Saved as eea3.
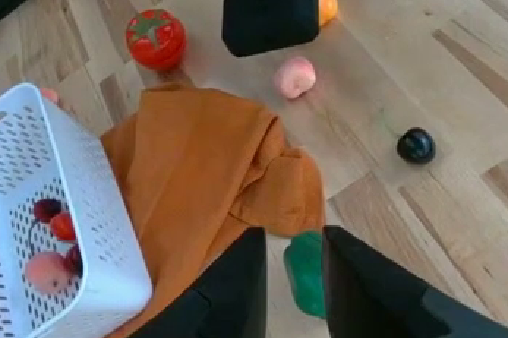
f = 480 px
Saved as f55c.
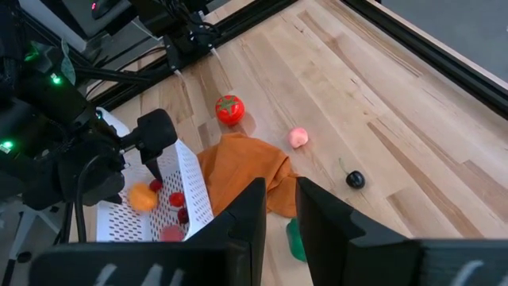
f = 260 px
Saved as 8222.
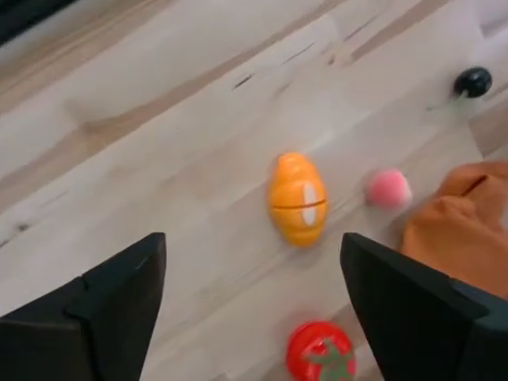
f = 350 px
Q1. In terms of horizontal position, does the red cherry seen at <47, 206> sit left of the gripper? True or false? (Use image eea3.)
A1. true

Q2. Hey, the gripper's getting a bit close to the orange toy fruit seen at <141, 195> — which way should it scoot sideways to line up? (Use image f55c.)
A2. left

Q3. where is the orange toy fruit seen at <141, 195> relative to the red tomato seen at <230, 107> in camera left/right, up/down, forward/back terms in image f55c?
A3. left 5.7 in / down 5.9 in / back 1.5 in

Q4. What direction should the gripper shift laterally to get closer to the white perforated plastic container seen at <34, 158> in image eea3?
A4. left

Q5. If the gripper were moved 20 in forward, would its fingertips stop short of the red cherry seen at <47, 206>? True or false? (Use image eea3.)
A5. false

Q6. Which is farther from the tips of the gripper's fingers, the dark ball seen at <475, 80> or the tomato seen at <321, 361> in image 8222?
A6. the dark ball

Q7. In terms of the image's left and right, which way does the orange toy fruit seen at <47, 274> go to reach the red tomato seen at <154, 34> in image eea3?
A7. right

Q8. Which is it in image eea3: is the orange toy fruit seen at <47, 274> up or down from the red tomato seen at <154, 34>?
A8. down

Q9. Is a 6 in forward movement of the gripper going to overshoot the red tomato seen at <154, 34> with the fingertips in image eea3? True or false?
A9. false

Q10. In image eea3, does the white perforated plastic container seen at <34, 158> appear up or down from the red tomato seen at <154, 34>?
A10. down

